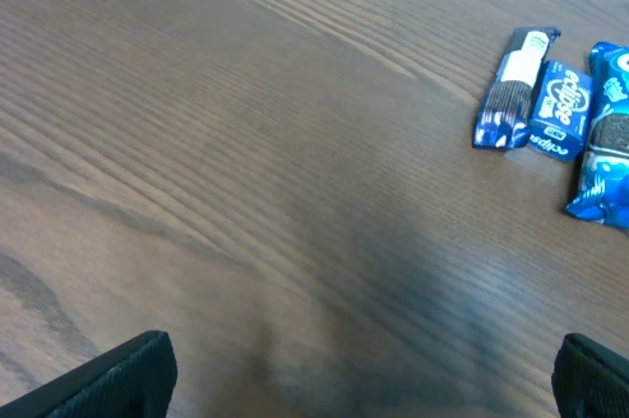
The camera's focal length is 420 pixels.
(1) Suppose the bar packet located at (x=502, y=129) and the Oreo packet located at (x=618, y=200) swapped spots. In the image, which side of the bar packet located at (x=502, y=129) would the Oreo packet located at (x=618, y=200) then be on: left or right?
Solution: left
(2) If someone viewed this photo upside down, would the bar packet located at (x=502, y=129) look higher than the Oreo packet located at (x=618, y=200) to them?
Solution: no
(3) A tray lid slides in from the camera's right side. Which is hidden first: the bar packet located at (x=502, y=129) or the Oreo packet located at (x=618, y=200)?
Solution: the Oreo packet
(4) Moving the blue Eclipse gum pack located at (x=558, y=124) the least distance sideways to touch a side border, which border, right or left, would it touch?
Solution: right
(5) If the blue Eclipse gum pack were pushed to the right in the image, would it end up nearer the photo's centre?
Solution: no
